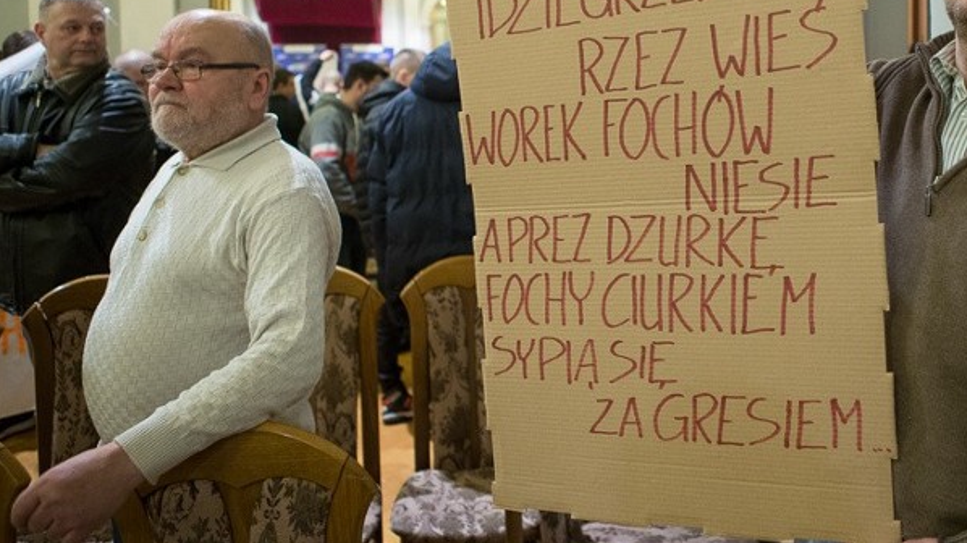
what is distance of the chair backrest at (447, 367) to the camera Around 3647 mm
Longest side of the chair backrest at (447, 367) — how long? Around 518 mm
